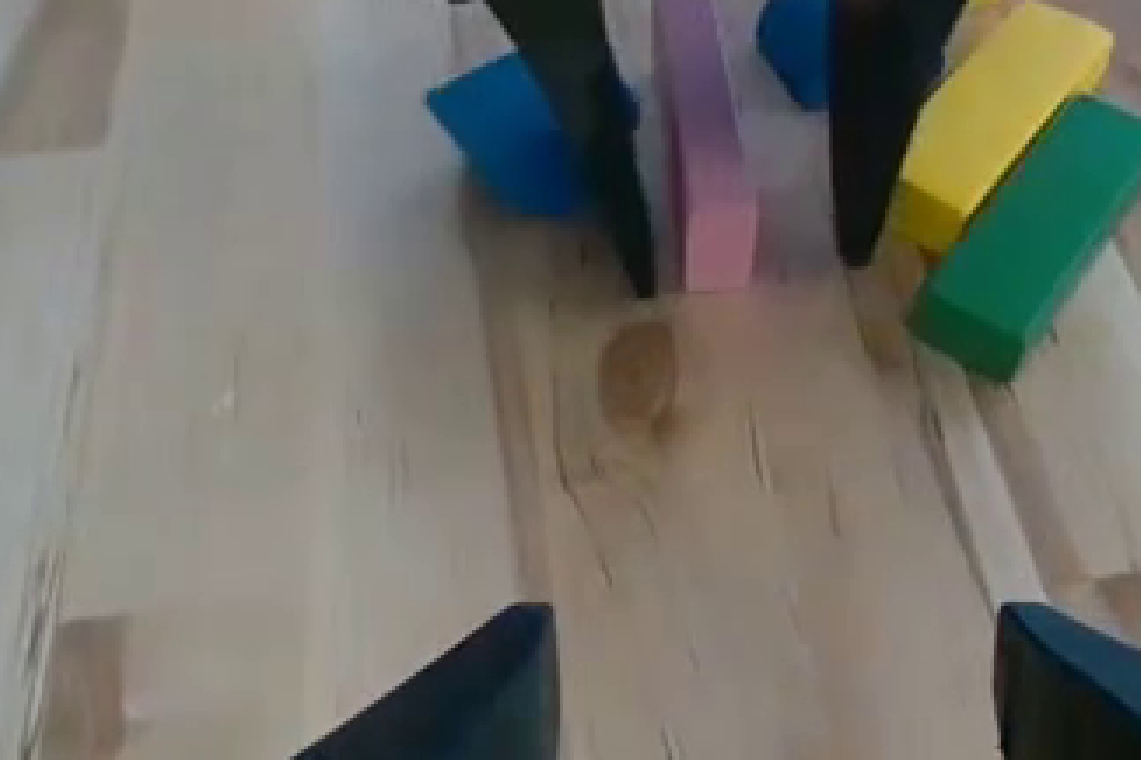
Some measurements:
<question>Suppose a robot labels objects in order along a horizontal pass, and the blue block @ <796, 12> gets a later label than the yellow bar @ <1037, 61>. Did it start at the left or right? Return JSON.</question>
<answer>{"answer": "right"}</answer>
<question>Slicing the image top to bottom at a point between the blue block @ <796, 12> and the yellow bar @ <1037, 61>, would the yellow bar @ <1037, 61> be in the left or right half? Return JSON.</question>
<answer>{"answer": "right"}</answer>
<question>In a y-up frame laid over the photo, is the y component of the offset vector from the pink bar @ <712, 176> toward the yellow bar @ <1037, 61> positive or negative? Return JSON.</question>
<answer>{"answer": "positive"}</answer>
<question>Which object has less sideways clearance from the picture's left border, the pink bar @ <712, 176> or the green bar @ <992, 295>? Return JSON.</question>
<answer>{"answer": "the pink bar"}</answer>
